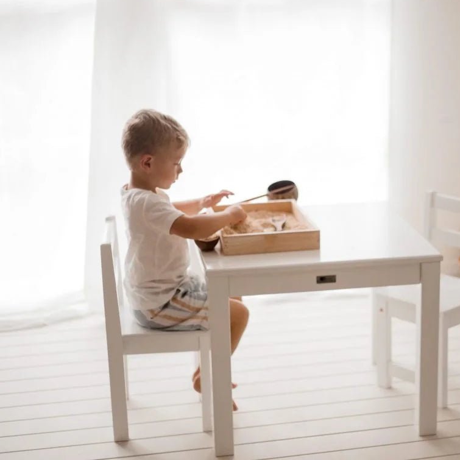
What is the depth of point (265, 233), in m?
2.438
